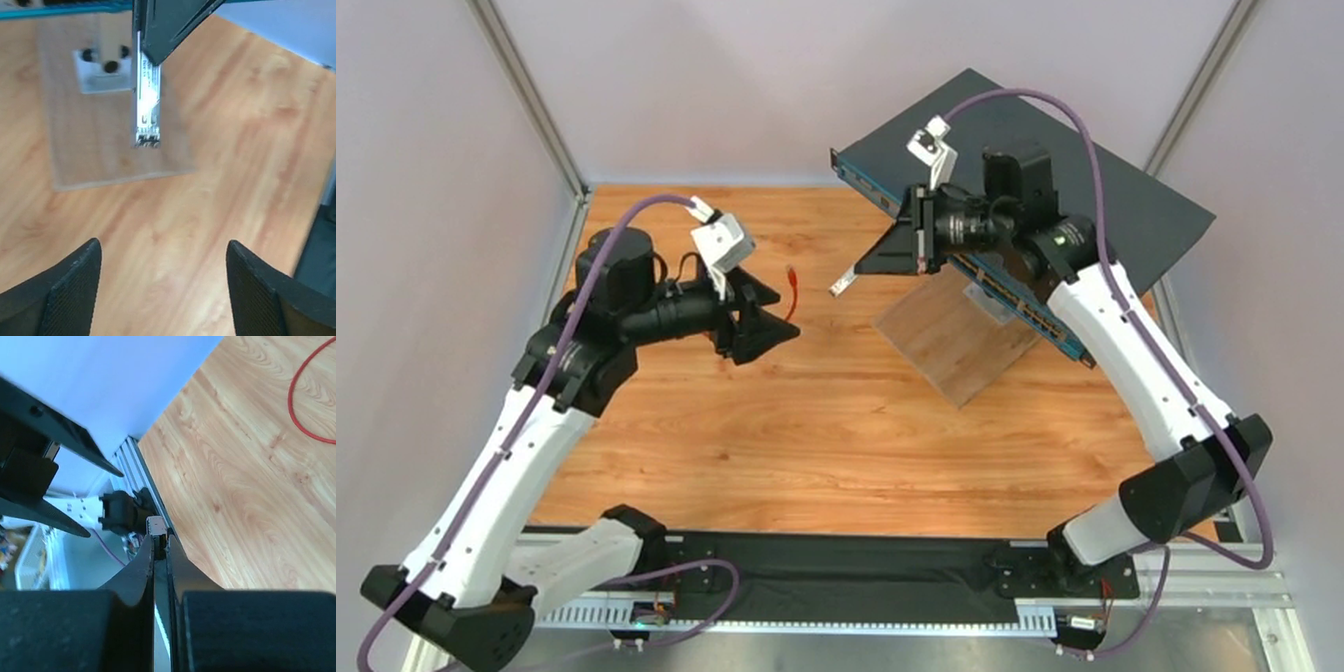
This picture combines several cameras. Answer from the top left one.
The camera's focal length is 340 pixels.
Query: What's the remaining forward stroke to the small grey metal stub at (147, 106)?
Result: About 0.068 metres.
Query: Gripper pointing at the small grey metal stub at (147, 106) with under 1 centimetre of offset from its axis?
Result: no
